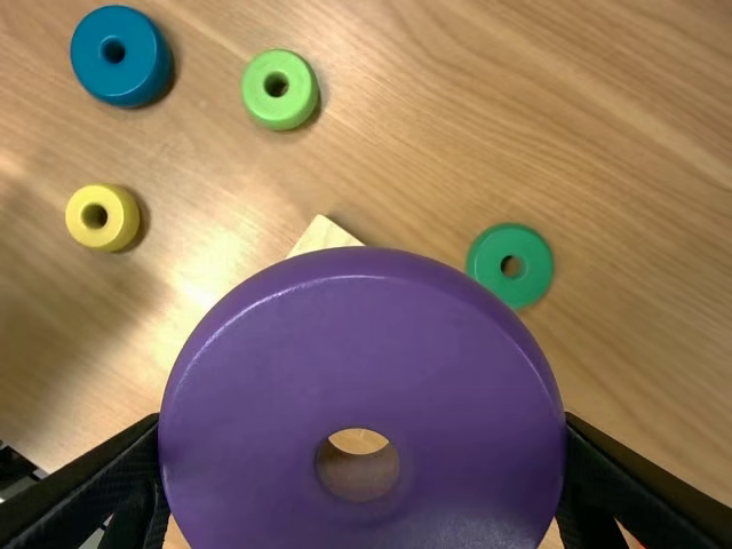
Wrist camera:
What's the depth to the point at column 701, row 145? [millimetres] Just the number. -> 303
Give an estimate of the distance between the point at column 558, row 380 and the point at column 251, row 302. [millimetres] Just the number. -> 298
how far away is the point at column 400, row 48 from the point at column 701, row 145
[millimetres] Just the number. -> 219
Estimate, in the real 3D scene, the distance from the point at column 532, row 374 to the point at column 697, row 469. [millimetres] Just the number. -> 340
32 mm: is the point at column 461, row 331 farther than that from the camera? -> Yes
